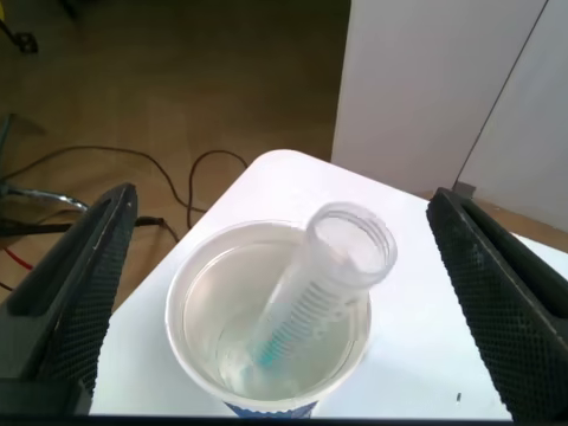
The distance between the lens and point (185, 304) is 15 centimeters.
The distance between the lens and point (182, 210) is 129 centimeters.
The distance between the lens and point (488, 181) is 118 centimeters.
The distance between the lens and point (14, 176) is 140 centimeters.
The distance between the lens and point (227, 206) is 29 centimeters.
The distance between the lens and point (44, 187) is 136 centimeters.
